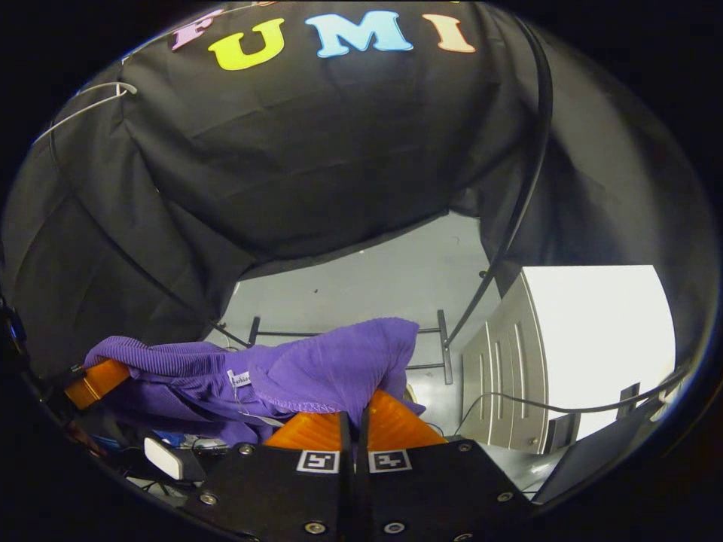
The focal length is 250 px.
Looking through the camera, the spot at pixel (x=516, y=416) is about 23 centimetres away.
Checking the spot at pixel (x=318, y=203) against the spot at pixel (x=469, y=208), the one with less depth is the spot at pixel (x=318, y=203).
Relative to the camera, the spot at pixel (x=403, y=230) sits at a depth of 103 centimetres.
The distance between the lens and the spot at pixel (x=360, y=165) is 75 centimetres.
